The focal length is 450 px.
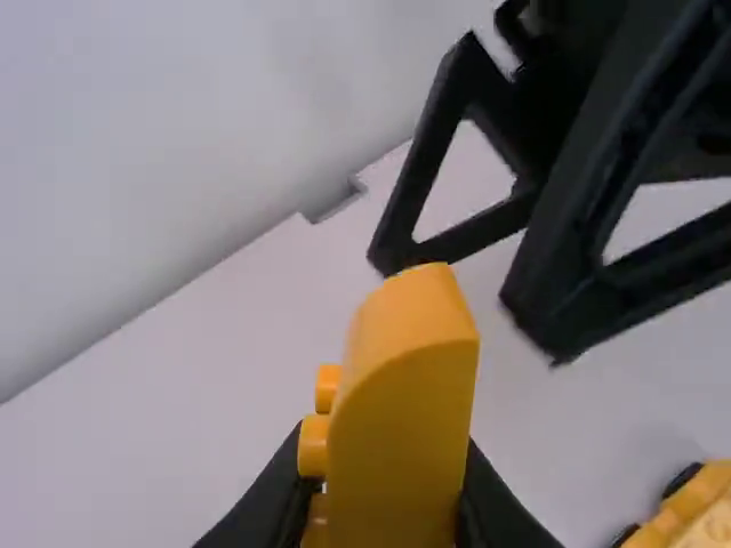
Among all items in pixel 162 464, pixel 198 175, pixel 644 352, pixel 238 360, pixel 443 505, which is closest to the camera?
pixel 443 505

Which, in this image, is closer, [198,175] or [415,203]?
[415,203]

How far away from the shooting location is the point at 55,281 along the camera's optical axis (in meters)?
0.371

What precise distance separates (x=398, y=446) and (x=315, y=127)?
0.403 m

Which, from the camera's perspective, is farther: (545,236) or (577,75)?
(577,75)

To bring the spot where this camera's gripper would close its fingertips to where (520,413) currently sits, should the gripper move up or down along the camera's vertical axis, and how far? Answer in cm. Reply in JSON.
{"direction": "down", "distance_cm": 5.2}

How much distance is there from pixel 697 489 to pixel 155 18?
1.404 ft

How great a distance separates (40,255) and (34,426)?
0.140 m

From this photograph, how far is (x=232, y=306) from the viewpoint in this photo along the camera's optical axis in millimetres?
389

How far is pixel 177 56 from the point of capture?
32.6 cm

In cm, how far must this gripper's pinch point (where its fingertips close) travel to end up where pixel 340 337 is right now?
25.3

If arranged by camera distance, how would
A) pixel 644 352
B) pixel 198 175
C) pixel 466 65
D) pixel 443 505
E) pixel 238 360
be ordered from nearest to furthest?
pixel 443 505 → pixel 466 65 → pixel 644 352 → pixel 238 360 → pixel 198 175

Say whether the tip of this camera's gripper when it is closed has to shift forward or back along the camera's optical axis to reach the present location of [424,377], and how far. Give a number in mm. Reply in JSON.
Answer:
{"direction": "back", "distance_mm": 37}

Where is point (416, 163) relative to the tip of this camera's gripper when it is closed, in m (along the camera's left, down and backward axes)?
(-0.012, -0.069, -0.039)

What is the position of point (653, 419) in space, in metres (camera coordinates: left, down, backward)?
(-0.167, 0.085, -0.265)

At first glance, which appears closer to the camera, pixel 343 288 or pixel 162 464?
pixel 162 464

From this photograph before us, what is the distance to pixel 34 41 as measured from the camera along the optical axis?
0.278 meters

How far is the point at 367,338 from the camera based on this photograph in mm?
64

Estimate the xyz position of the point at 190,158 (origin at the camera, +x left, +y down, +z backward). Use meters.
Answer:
(0.156, -0.102, -0.375)

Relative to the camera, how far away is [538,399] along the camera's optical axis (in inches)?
11.29

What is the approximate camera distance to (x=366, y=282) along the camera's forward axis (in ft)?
1.221

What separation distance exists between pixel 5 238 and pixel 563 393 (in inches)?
16.36

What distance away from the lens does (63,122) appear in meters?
0.310

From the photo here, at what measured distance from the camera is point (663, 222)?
1.136 ft

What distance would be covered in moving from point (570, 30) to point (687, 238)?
0.082 metres

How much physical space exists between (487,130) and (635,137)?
3.48 inches

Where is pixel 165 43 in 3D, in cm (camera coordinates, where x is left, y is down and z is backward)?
(15.1, -16.8, -31.6)
